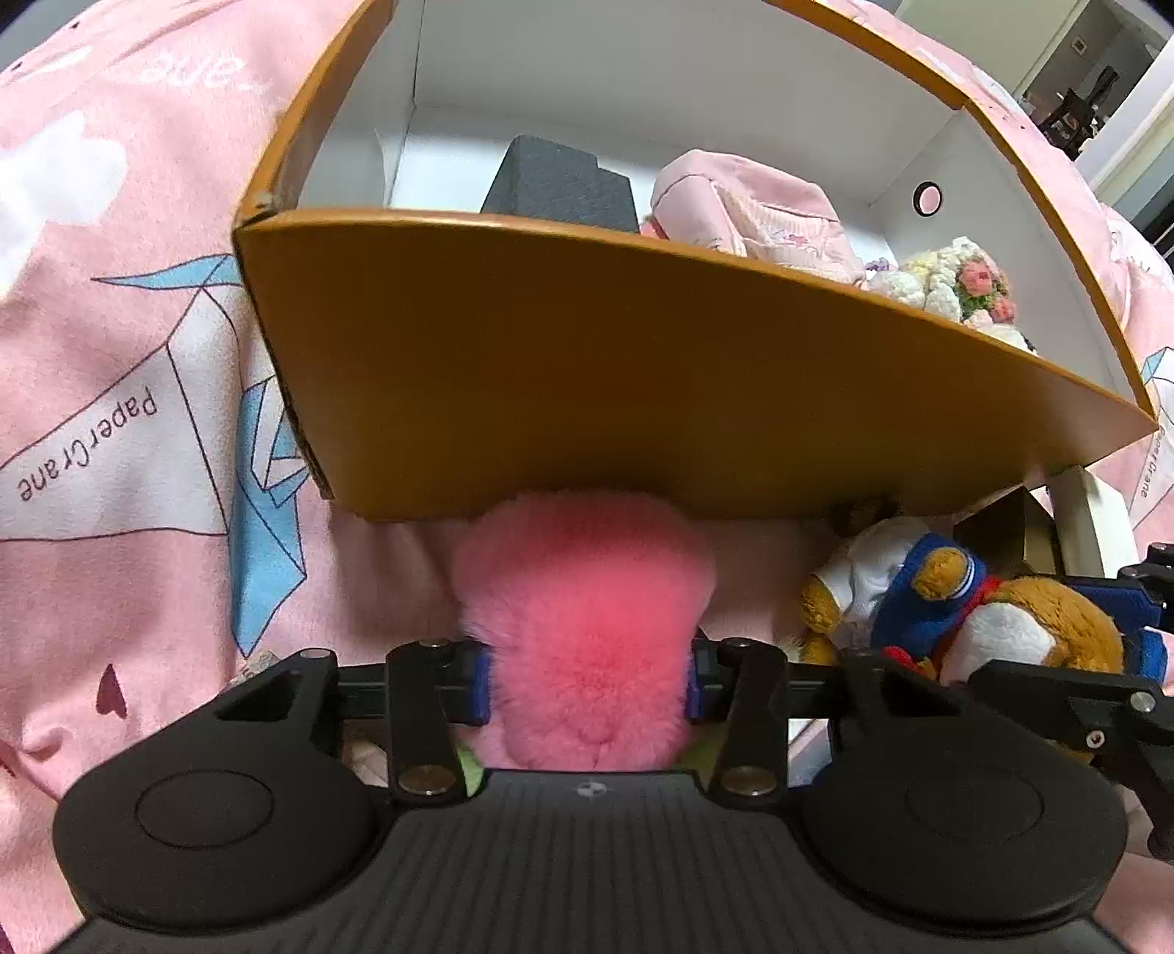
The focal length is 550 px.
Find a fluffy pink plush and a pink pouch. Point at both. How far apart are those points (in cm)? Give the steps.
Fluffy pink plush: at (585, 591), depth ≈ 11.1 cm
Pink pouch: at (715, 200), depth ≈ 19.6 cm
Difference across the image ≈ 14.7 cm
Depth difference = 19.6 - 11.1 = 8.5 cm
Straight-line distance = √(difference across the image² + depth difference²) = √(14.7² + 8.5²) = 17.0 cm
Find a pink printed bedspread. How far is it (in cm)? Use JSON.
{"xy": [169, 538], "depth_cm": 11.2}
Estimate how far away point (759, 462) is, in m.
0.135
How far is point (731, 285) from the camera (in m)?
0.070
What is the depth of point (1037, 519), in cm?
18.6
